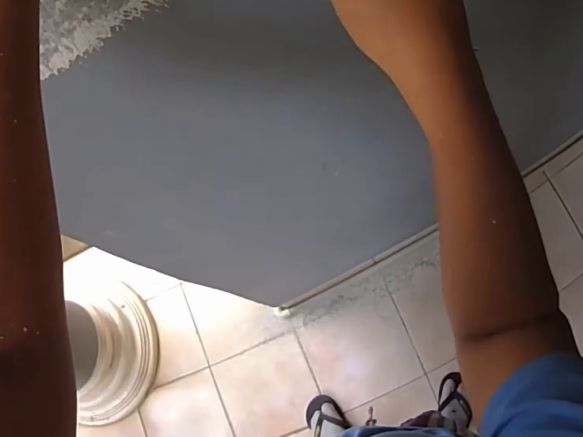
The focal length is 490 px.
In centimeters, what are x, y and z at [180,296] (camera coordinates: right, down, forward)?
(-36.3, 26.7, 160.4)

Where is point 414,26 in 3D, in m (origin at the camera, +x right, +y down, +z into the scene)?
(0.065, -0.090, 0.223)

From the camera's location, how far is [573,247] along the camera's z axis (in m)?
1.275

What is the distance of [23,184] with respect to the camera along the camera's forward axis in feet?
0.709

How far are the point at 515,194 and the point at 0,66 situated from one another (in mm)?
307

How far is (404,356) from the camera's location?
135.2 centimetres

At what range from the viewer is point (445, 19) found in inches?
8.91

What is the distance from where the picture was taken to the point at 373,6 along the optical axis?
22.3cm

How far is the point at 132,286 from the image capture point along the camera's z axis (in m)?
1.644

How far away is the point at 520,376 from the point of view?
285 millimetres

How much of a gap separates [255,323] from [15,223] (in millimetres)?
1327

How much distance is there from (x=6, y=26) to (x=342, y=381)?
1353 mm

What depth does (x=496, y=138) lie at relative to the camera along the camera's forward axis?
0.270 m

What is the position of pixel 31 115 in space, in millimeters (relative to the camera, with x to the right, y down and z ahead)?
(-133, -52, 221)

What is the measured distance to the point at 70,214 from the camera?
551mm
